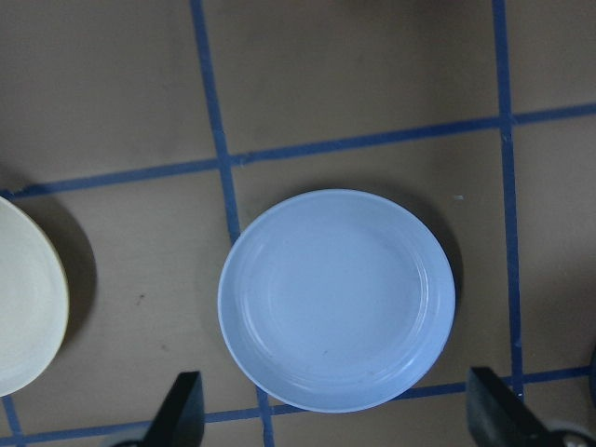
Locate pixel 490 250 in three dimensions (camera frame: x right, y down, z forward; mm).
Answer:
(167, 24, 380)

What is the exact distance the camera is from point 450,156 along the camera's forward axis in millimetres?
366

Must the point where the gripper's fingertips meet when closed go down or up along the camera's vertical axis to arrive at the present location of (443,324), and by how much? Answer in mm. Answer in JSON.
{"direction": "down", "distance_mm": 30}

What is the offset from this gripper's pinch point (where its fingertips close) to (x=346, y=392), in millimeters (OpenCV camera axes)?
(31, 98, 237)

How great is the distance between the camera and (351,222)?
374 millimetres

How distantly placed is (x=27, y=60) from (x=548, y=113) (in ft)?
1.429

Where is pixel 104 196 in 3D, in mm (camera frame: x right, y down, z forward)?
(-170, -24, 378)

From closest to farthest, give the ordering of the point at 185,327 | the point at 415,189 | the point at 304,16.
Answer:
the point at 304,16 → the point at 415,189 → the point at 185,327

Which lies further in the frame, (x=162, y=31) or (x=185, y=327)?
(x=185, y=327)

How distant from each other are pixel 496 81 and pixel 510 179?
8.2cm

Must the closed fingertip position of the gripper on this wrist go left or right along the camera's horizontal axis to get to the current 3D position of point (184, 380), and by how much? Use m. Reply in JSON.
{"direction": "left", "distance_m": 0.048}

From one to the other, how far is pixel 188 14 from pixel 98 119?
0.380 ft

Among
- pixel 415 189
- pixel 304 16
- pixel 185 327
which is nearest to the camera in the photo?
pixel 304 16

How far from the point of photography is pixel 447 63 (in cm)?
35.2

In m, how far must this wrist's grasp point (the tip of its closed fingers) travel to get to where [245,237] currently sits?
0.218

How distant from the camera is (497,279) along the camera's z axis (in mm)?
385

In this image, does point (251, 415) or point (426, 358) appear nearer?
point (426, 358)

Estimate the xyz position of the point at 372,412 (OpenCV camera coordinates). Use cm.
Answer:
(6.9, 18.0, 41.3)

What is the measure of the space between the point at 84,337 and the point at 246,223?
0.188 meters

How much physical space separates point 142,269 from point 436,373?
0.939ft

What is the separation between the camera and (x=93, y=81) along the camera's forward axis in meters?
0.361

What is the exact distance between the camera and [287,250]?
38.2 centimetres

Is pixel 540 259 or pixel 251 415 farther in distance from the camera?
pixel 251 415

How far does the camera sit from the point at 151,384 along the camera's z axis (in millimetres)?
411

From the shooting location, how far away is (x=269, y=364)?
39.6cm

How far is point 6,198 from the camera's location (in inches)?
14.96

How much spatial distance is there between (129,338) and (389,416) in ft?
0.840
